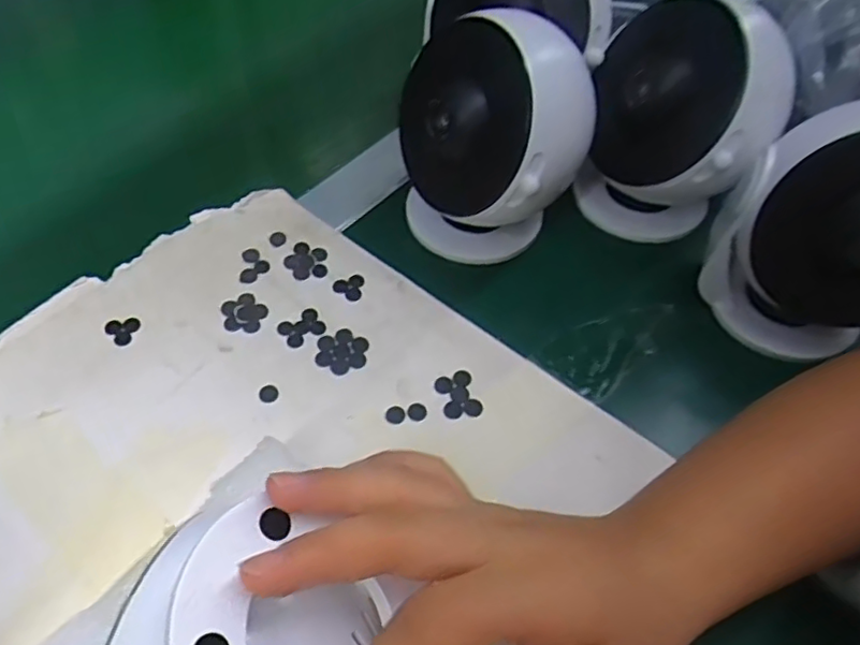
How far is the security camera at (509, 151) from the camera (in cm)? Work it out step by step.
Edges: (497, 8), (497, 264)
Real size ≈ 14.4 cm
Size in pixels = 264 - 8 = 256 px
Focal length ≈ 660 px
Depth = focal length * real size / size in pixels = 660 * 14.4 / 256 = 37.1 cm
